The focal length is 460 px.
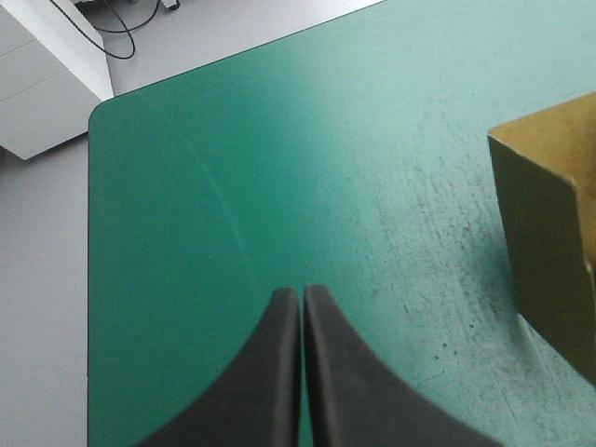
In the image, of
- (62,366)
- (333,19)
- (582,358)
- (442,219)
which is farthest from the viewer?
(62,366)

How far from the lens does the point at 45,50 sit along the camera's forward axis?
1370 millimetres

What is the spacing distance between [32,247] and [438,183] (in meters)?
1.470

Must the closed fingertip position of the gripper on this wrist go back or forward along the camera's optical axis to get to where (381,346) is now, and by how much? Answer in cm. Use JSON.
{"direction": "forward", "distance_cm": 31.6}

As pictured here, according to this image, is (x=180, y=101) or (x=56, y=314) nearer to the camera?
(x=180, y=101)

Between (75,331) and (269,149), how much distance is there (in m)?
1.104

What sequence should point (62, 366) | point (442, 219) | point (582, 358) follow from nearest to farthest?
point (582, 358) < point (442, 219) < point (62, 366)

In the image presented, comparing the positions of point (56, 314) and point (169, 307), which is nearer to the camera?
point (169, 307)

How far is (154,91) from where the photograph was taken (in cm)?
64.4

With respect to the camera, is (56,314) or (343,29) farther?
(56,314)

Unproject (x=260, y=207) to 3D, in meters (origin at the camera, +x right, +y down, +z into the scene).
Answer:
(-0.039, 0.008, 0.529)

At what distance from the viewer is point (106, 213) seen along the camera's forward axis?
583 mm

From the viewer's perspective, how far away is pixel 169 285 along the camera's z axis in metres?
0.521

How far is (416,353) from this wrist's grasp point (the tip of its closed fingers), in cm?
34.3

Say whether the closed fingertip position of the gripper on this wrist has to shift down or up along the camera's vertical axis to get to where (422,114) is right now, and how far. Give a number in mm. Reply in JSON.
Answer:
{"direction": "up", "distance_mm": 129}

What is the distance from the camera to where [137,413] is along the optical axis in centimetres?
47.3

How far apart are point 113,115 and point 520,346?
56.7 centimetres

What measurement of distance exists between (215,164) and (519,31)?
383mm

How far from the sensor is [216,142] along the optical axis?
22.92 inches

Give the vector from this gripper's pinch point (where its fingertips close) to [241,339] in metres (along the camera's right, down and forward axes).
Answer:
(-0.056, 0.112, 0.355)

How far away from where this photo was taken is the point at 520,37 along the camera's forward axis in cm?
52.3

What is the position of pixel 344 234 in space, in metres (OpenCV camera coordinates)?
(0.053, 0.036, 0.490)

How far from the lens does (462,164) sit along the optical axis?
484 mm

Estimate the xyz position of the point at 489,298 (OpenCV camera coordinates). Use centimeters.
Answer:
(18.0, 9.0, 42.7)

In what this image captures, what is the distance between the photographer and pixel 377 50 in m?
0.570

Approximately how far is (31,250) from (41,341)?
0.317 m

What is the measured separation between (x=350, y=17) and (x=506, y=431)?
0.492 meters
